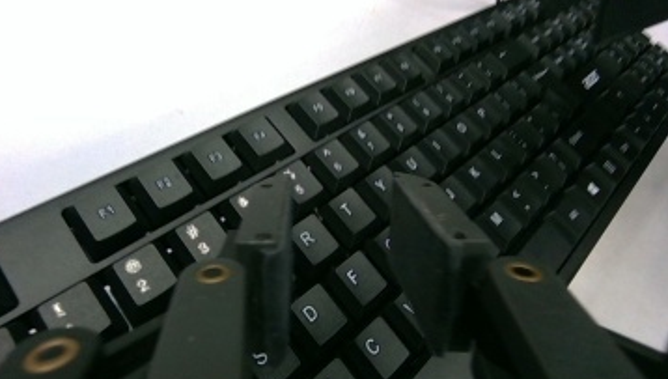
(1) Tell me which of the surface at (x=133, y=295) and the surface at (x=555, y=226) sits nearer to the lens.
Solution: The closer one is the surface at (x=133, y=295).
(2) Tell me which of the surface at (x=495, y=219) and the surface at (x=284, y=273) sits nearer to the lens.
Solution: The closer one is the surface at (x=284, y=273).
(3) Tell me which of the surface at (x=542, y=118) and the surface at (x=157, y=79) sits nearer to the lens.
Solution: The closer one is the surface at (x=157, y=79).
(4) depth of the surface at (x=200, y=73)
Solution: The camera is 18.0 cm from the surface at (x=200, y=73).
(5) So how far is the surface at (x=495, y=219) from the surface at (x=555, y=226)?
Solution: That's roughly 3.0 cm.
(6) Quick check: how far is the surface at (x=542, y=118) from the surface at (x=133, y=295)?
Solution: Somewhere around 20.0 cm.
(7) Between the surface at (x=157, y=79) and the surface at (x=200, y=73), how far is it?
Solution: Somewhere around 1.9 cm.
